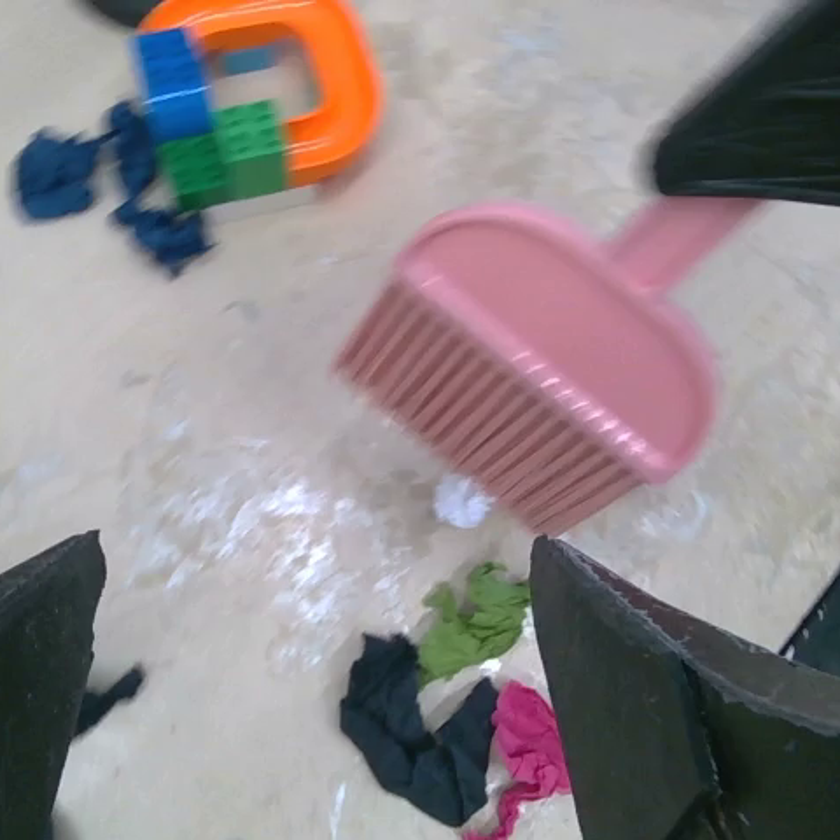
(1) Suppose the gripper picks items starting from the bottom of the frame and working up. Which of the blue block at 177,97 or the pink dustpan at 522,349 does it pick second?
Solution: the blue block
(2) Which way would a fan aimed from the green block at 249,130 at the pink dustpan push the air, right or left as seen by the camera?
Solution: right
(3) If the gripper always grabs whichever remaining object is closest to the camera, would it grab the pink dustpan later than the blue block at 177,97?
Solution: no
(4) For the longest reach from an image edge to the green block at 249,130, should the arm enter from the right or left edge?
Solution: right
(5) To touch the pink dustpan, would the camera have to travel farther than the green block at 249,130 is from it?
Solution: no
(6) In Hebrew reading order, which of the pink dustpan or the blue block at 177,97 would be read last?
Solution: the blue block
